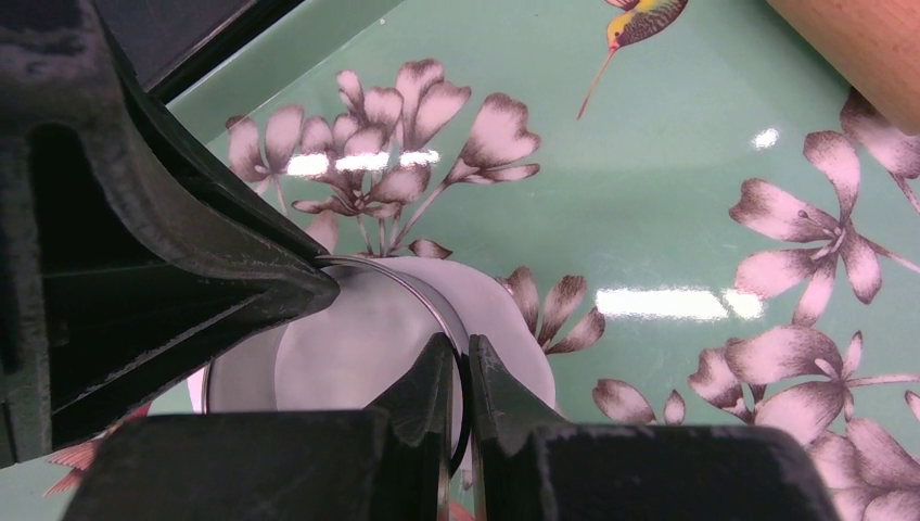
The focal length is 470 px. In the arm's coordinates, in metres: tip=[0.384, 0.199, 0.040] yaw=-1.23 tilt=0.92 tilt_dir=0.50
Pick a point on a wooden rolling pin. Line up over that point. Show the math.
Wooden rolling pin: at (860, 32)
Where the gripper would land: (474, 345)
Offset right in the image ~ 0.111 m
Offset up in the image ~ 0.087 m
Image right, in the arm's axes = (cos(yaw), sin(yaw)) = (cos(-1.23), sin(-1.23)) = (0.334, -0.942)
Image up, in the arm's axes = (-sin(yaw), cos(yaw)) = (0.942, 0.334)
Move = offset right * image right + offset up * image up = 0.111 * (0.334, -0.942) + 0.087 * (0.942, 0.334) = (0.119, -0.076) m
New position = tip + move = (0.384, 0.199) + (0.119, -0.076) = (0.503, 0.123) m
Distance to move = sqrt(0.119**2 + (-0.076)**2) = 0.141 m
Lined up to begin with (within 0.02 m)? 0.141 >= 0.02, so no
